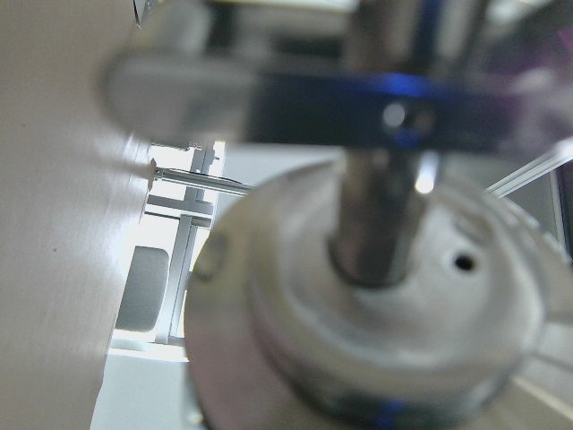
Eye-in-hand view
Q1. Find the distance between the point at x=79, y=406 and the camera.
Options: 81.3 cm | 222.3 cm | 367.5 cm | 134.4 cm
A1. 81.3 cm

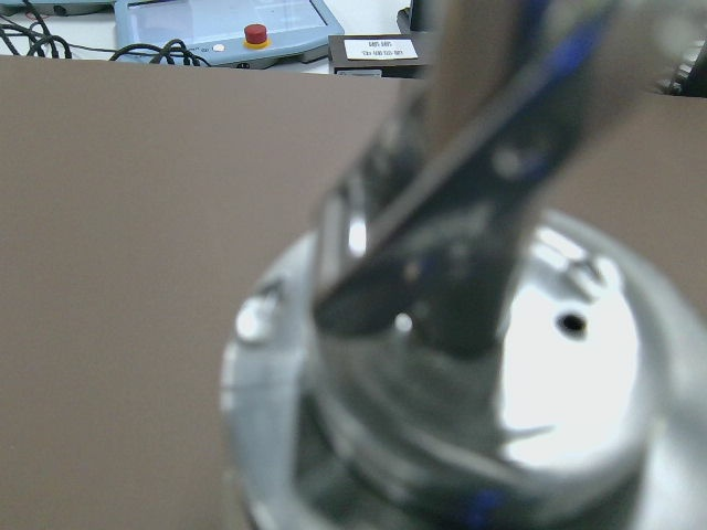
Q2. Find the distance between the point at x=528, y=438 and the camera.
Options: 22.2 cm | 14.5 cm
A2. 14.5 cm

